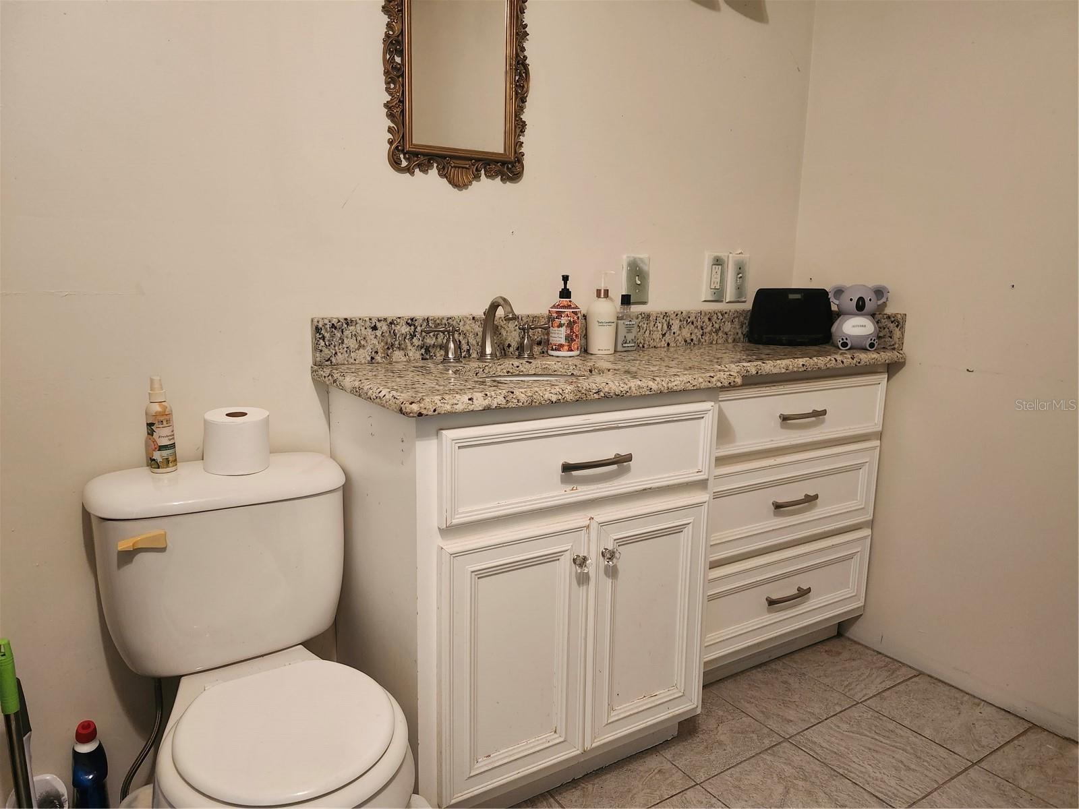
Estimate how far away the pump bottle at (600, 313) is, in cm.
183.4
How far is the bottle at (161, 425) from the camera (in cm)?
128.9
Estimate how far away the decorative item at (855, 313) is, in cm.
206.6
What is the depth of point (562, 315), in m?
1.741
